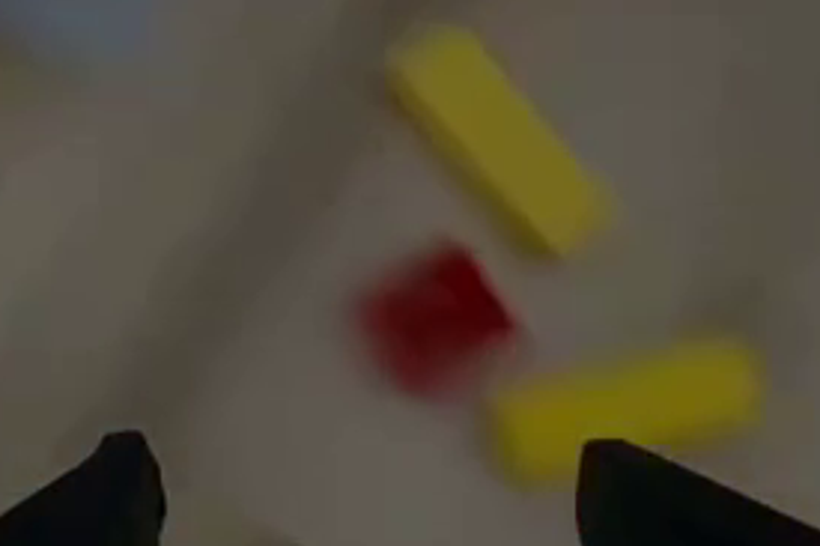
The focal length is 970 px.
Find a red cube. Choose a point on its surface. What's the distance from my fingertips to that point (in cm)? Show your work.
Where the fingertips would meet: at (385, 490), depth ≈ 11.0 cm
Red cube: at (436, 314), depth ≈ 25.4 cm
Ahead = object depth - fingertip depth = 25.4 - 11.0 = 14.4 cm
Right of the fingertips ≈ 2.7 cm
Down from the fingertips ≈ -2.1 cm
Straight-line distance = √(ahead² + right² + down²) = √(14.4² + 2.7² + (-2.1)²) = 14.8 cm
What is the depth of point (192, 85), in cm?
28.0
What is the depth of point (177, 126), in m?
0.277
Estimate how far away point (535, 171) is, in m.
0.274
